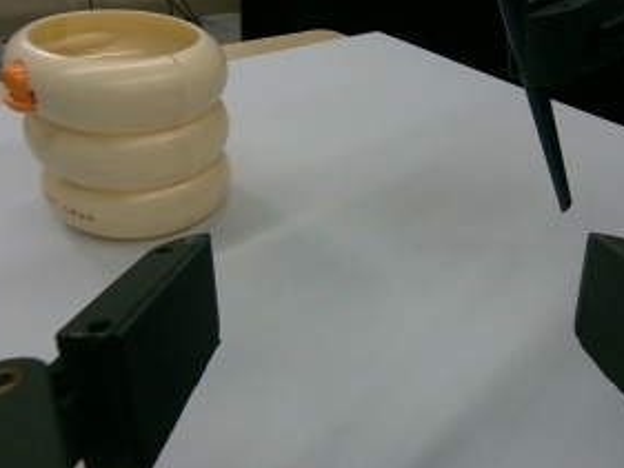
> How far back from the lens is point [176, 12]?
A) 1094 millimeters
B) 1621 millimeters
B) 1621 millimeters
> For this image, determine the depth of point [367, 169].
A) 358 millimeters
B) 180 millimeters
A) 358 millimeters
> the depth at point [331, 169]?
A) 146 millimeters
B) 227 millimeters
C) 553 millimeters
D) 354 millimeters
D) 354 millimeters
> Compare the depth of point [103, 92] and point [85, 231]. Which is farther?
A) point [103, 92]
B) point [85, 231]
B) point [85, 231]
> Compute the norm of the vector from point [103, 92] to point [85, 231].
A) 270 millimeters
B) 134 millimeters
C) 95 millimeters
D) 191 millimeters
C) 95 millimeters
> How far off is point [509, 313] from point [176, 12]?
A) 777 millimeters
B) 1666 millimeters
B) 1666 millimeters
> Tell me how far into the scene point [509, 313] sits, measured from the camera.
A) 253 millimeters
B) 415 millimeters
A) 253 millimeters
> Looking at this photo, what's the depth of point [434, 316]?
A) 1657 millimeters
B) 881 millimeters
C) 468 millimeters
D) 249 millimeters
D) 249 millimeters
